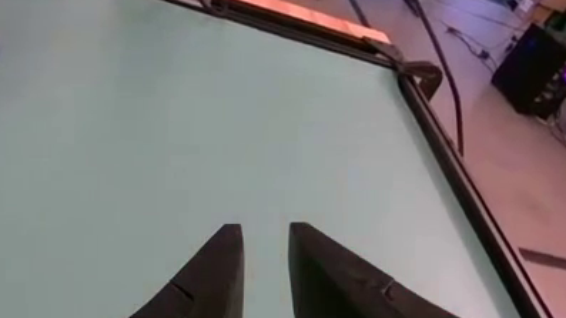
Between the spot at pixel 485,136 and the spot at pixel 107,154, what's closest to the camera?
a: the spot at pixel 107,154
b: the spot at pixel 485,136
a
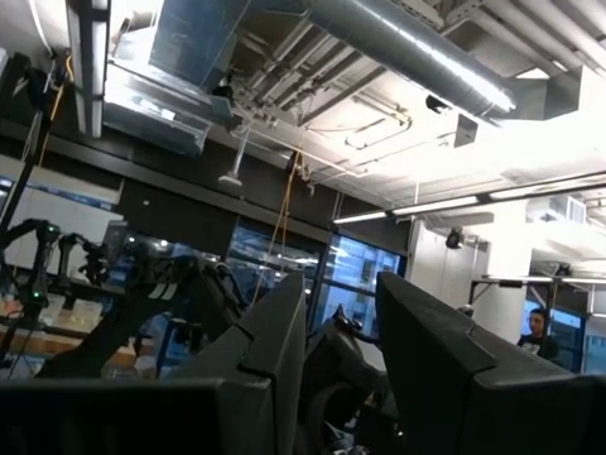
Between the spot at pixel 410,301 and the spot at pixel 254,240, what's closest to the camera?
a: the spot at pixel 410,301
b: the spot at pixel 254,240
a
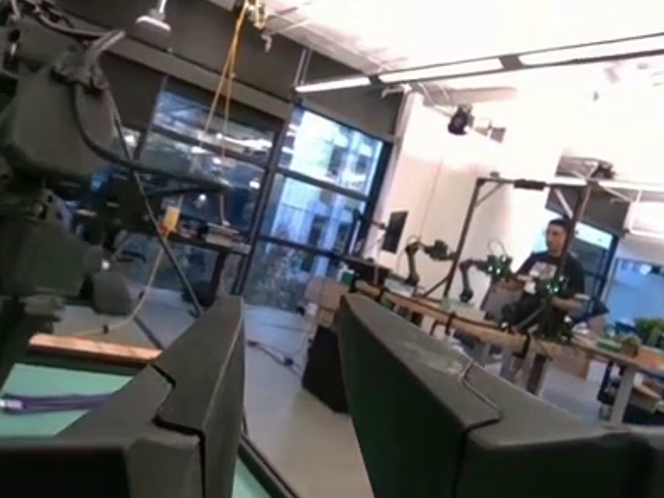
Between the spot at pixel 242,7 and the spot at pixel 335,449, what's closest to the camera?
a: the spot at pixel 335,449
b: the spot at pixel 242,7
a
